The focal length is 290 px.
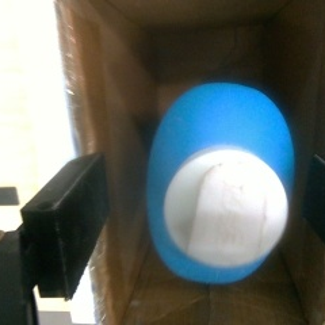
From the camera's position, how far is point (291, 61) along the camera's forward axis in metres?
0.157

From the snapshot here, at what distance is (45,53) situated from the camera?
27.7cm

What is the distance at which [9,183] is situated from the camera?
0.331 meters

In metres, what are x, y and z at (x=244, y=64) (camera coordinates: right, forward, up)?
(0.069, 0.244, 0.083)

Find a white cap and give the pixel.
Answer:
(224, 208)

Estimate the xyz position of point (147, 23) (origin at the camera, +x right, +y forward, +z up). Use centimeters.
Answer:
(-1.0, 18.8, 8.9)

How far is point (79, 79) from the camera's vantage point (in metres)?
0.105

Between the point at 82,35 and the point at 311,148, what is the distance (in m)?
0.105

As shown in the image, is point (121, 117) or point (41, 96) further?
point (41, 96)

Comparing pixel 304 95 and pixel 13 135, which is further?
pixel 13 135

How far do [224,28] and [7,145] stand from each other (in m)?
0.247

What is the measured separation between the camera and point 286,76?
16.7 cm

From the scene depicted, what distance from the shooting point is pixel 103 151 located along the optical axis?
4.25 inches

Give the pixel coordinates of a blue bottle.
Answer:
[221,127]

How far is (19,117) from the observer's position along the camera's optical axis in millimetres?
308

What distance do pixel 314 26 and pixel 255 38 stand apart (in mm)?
122

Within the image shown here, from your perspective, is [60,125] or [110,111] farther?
[60,125]

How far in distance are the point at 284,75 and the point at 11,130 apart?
0.889 feet

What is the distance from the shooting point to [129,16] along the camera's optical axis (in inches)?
6.39
